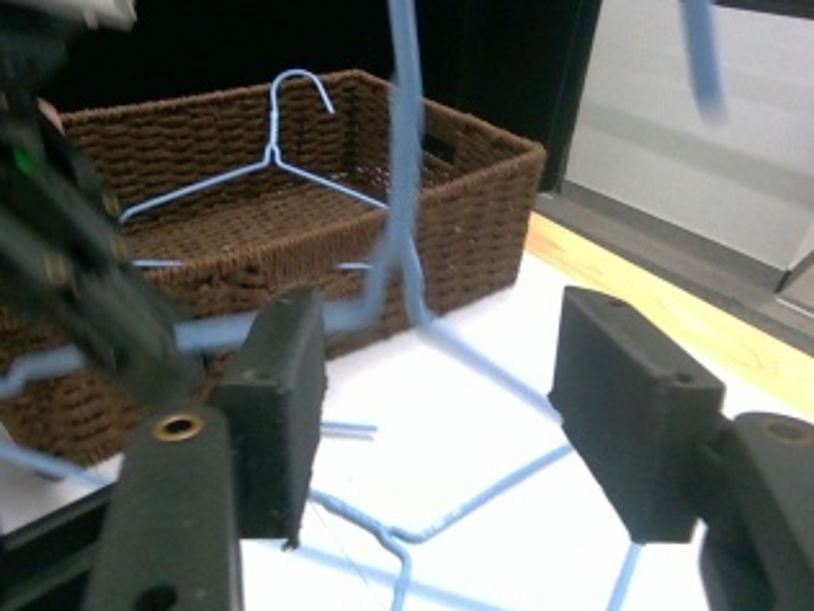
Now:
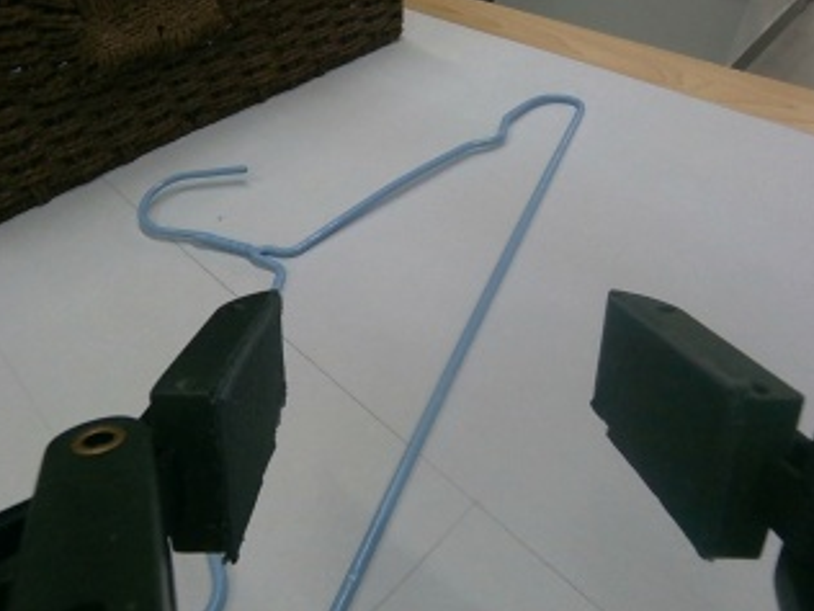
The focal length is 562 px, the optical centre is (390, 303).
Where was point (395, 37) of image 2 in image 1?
[510, 285]
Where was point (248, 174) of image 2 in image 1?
[378, 432]
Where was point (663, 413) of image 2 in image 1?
on the gripper
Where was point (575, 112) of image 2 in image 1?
hidden
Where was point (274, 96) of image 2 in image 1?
[399, 334]
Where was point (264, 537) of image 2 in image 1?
out of view
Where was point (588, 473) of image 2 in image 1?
out of view
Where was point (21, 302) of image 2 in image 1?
hidden
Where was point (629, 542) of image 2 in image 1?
out of view
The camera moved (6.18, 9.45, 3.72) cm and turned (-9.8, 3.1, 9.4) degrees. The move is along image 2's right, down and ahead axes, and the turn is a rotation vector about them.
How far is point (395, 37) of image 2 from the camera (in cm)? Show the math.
Same point in image 1: (510, 285)
Lens distortion: small
Without the rotation = (510, 285) rotated by (9.8, -3.1, -9.4) degrees = (468, 171)
Disparity in y = 171 − 37 = 134 px
Pixels from centre = 171 − 303 = -132 px
Depth = (focal length × move down − pixels from centre × move ahead) / disparity = (562 × 9.45 − (-132) × 3.72) / 134 = (5310.9 − (-491.04)) / 134 = 5801.94 / 134 = 43.3 cm
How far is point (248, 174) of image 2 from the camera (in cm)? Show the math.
Same point in image 1: (378, 432)
Lens distortion: small
Without the rotation = (378, 432) rotated by (9.8, -3.1, -9.4) degrees = (361, 337)
Disparity in y = 337 − 174 = 163 px
Pixels from centre = 337 − 303 = 34 px
Depth = (focal length × move down − pixels from centre × move ahead) / disparity = (562 × 9.45 − 34 × 3.72) / 163 = (5310.9 − 126.48) / 163 = 5184.42 / 163 = 31.8 cm
